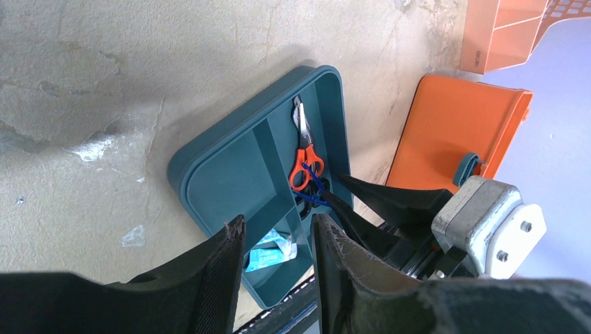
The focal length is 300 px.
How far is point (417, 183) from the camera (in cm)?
45.4
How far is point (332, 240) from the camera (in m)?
0.107
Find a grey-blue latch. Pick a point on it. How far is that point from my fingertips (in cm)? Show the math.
Where the fingertips would meet: pixel (284, 220), depth ≈ 14.8 cm
Grey-blue latch: pixel (465, 167), depth ≈ 37.1 cm
Ahead = object depth − fingertip depth = 37.1 − 14.8 = 22.3 cm
Right of the fingertips ≈ 21.5 cm
Down from the fingertips ≈ -2.8 cm
Total distance = √(ahead² + right² + down²) = √(22.3² + 21.5² + (-2.8)²) = 31.1 cm
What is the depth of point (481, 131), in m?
0.382
